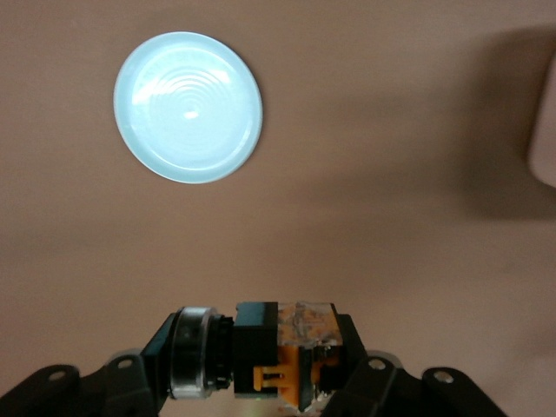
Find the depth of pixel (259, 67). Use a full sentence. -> From the lens, pixel (259, 67) is about 42.7 cm away.
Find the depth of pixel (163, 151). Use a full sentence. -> From the lens, pixel (163, 151) is about 45.4 cm away.
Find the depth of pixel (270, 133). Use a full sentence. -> From the lens, pixel (270, 133) is about 45.5 cm away.
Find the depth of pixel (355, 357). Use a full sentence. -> From the lens, pixel (355, 357) is about 11.9 cm away.
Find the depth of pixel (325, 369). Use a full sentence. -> From the lens, pixel (325, 369) is about 11.7 cm away.
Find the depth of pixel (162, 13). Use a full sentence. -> From the lens, pixel (162, 13) is about 40.5 cm away.
